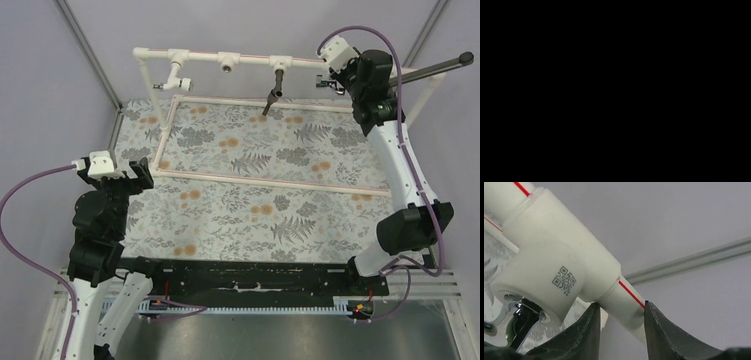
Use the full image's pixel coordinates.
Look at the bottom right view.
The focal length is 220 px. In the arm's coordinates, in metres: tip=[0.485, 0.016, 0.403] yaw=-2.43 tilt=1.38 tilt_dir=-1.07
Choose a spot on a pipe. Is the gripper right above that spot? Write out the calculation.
Pipe: at (630, 306)
Spot straight below the gripper: (623, 307)
Error right in the picture ≈ 0.005 m
Error up in the picture ≈ 0.001 m
Picture right, in the arm's axes = (cos(yaw), sin(yaw)) = (cos(-2.43), sin(-2.43)) = (-0.757, -0.653)
Picture up, in the arm's axes = (-sin(yaw), cos(yaw)) = (0.653, -0.757)
Move = error right × picture right + error up × picture up = 0.005 × (-0.757, -0.653) + 0.001 × (0.653, -0.757) = (-0.003, -0.004) m
Target = tip + move = (0.485, 0.016) + (-0.003, -0.004) = (0.482, 0.012) m
Length of the move = √((-0.003)² + (-0.004)²) = 0.005 m
Lined up (within 0.02 m)? 0.005 < 0.02, so yes
